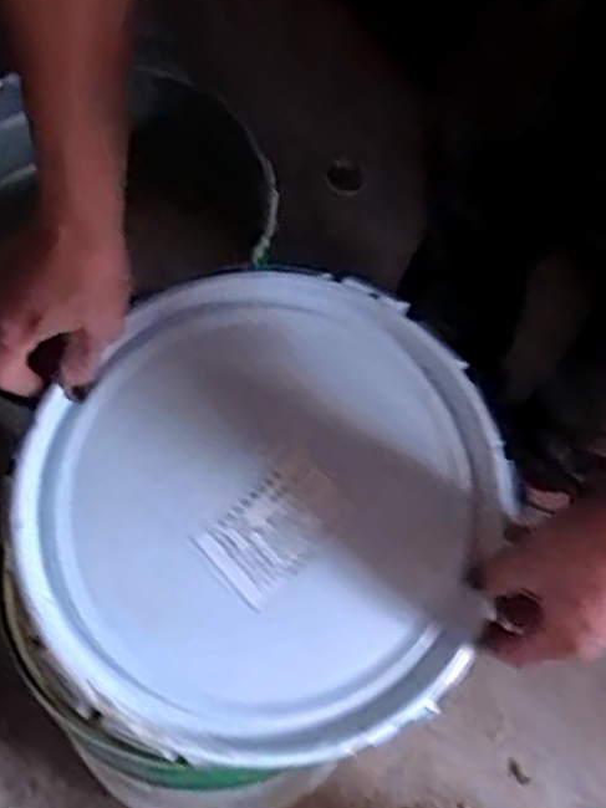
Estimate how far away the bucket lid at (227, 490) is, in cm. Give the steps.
Edges: (4, 516), (515, 513)
True size ≈ 31.1 cm
Size in pixels = sqrt((515 - 4)^2 + (516 - 513)^2) = 511 px
Focal length ≈ 880 px
Depth = focal length * true size / size in pixels = 880 * 31.1 / 511 = 53.6 cm
